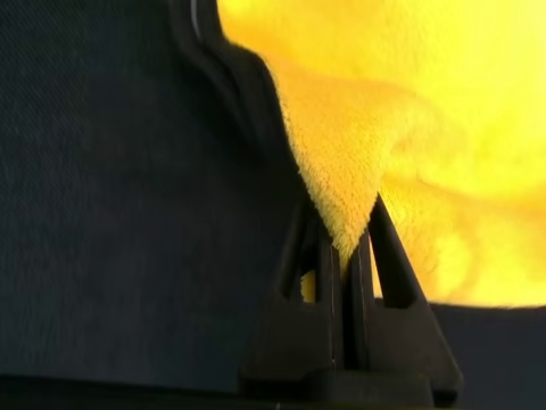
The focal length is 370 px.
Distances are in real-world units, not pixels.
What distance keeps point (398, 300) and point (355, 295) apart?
12 millimetres

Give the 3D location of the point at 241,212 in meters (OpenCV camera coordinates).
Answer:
(-0.017, 0.004, 0.211)

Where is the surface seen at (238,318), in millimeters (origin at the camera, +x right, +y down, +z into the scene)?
(-20, 67, 218)

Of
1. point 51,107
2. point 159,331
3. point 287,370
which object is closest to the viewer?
point 287,370

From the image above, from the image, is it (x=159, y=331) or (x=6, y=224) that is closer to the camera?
(x=6, y=224)

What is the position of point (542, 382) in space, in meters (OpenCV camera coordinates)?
(0.237, 0.156, 0.304)

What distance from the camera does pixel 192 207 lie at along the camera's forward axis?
202 millimetres

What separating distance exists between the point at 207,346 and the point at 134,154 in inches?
4.52

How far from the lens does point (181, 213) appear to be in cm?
20.1

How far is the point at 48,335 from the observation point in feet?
0.63

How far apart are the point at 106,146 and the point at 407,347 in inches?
6.59

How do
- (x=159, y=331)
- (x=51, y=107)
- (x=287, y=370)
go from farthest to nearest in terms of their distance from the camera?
(x=159, y=331), (x=51, y=107), (x=287, y=370)

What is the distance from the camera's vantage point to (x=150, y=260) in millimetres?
200

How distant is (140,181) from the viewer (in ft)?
0.63

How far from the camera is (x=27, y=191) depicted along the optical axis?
0.591 ft

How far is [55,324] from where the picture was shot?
0.19m

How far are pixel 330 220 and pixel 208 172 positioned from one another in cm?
11.5

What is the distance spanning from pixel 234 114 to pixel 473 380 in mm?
272

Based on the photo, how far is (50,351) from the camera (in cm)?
19.3

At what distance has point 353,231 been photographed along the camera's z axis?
0.10m

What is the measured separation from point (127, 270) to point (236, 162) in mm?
80

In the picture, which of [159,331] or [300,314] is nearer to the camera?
[300,314]
